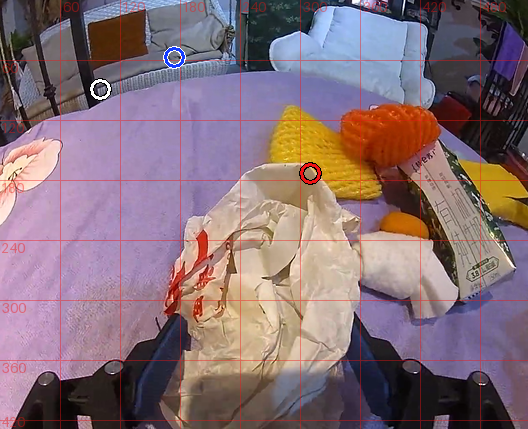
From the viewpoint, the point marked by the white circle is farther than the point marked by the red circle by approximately 770 mm.
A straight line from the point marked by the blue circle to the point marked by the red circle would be 1236 mm long.
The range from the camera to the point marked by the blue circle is 1015 mm.
